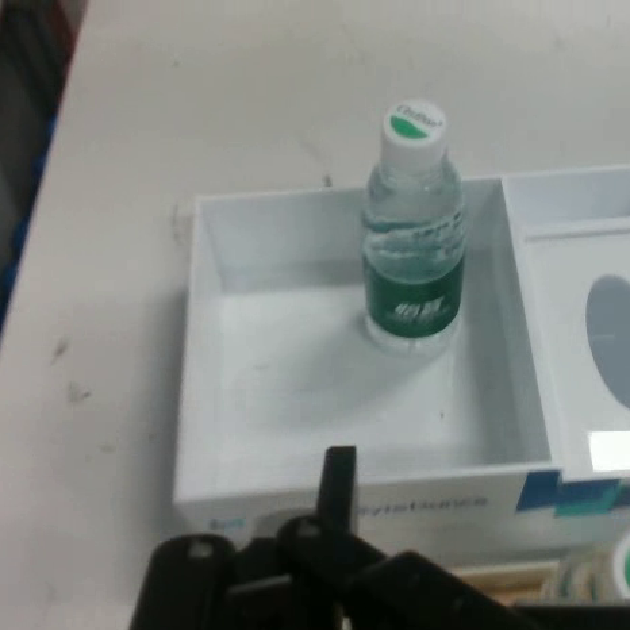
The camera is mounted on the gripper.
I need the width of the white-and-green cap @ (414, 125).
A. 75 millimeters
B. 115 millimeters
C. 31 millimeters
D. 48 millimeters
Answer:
C. 31 millimeters
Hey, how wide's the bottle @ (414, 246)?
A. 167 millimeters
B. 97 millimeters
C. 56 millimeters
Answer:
C. 56 millimeters
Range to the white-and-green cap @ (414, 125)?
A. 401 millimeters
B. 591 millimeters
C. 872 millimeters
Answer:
A. 401 millimeters
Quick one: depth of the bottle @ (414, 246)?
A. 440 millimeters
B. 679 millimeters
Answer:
A. 440 millimeters
